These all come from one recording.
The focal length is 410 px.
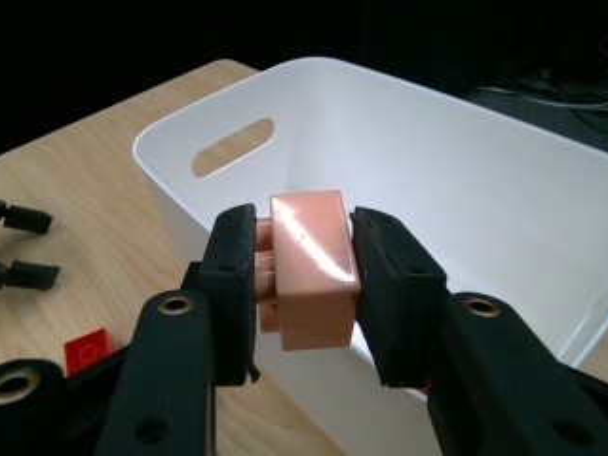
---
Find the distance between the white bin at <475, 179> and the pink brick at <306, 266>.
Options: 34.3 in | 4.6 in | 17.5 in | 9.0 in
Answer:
9.0 in
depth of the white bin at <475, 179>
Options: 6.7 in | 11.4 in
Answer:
11.4 in
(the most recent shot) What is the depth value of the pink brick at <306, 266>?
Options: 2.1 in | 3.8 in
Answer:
3.8 in
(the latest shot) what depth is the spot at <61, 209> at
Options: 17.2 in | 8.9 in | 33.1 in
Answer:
17.2 in
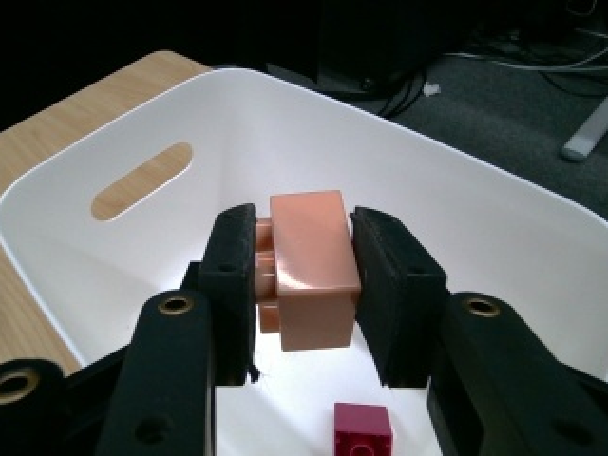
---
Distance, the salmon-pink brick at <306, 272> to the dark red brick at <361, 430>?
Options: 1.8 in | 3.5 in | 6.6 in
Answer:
6.6 in
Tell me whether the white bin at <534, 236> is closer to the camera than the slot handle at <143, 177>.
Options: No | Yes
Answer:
Yes
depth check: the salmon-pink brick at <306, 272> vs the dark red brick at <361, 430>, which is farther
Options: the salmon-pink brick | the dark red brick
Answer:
the dark red brick
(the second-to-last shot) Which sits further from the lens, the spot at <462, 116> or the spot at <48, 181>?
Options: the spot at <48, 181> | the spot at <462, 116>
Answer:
the spot at <48, 181>
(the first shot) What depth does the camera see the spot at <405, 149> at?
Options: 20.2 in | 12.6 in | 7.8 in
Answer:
12.6 in
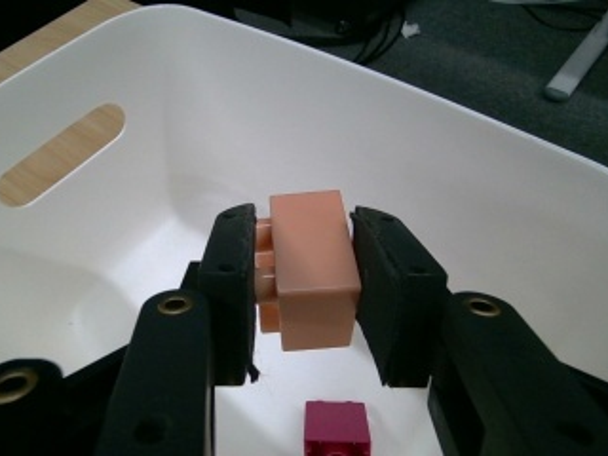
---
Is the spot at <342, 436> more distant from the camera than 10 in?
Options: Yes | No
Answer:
No
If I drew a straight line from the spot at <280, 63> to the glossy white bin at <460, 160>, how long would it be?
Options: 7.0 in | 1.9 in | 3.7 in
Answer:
3.7 in
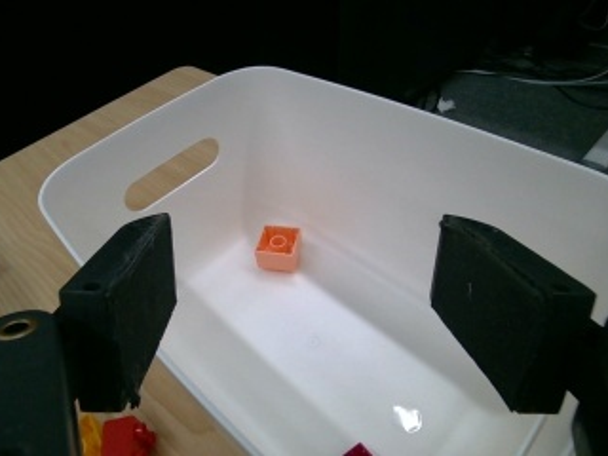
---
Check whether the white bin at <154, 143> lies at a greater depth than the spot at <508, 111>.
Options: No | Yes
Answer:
No
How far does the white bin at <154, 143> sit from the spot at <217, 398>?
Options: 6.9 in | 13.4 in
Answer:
6.9 in
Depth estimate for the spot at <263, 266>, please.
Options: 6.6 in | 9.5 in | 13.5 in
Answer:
13.5 in
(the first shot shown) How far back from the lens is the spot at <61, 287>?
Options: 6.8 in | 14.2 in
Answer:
14.2 in
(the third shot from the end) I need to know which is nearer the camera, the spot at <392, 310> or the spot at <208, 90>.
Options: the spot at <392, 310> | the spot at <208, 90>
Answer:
the spot at <392, 310>
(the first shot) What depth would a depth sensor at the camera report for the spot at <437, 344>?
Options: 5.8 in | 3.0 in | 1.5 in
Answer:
3.0 in
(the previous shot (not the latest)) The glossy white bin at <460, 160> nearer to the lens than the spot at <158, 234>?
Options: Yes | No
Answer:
Yes
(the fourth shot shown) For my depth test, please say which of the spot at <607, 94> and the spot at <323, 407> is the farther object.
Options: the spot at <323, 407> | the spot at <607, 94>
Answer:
the spot at <607, 94>
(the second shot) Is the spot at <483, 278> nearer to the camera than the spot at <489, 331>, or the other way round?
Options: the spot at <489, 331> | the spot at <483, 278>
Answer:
the spot at <489, 331>
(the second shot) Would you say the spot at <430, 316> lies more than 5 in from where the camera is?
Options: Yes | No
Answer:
No
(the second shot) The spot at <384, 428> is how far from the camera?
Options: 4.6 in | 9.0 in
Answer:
9.0 in
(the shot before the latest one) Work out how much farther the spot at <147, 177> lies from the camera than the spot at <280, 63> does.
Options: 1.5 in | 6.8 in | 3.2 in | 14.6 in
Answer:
3.2 in
